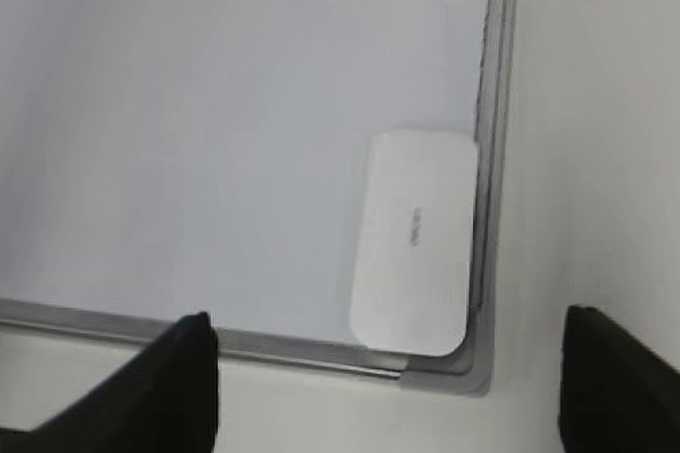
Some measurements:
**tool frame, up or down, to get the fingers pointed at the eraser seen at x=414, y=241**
down

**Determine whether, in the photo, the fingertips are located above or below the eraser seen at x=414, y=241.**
below

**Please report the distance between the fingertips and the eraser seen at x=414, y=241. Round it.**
~25 centimeters

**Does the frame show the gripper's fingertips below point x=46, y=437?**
no

